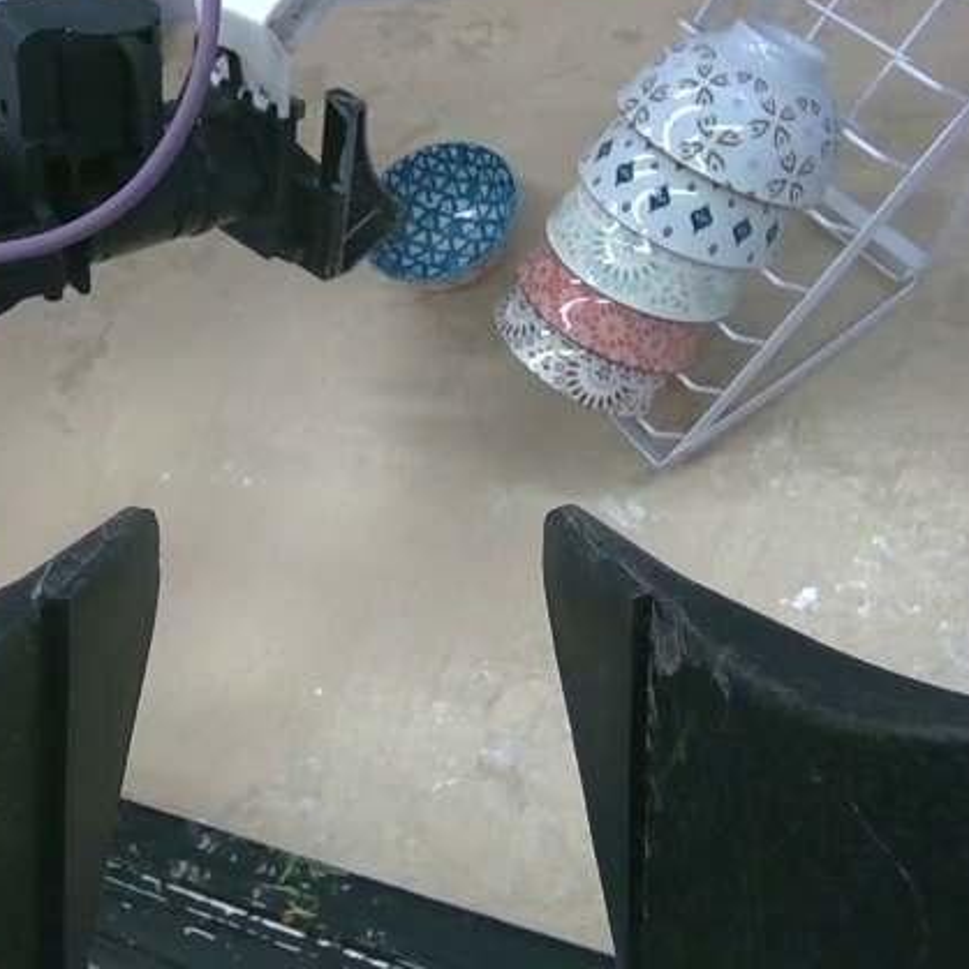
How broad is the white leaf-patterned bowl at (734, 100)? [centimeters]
9.4
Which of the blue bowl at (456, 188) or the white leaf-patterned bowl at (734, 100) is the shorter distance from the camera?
white leaf-patterned bowl
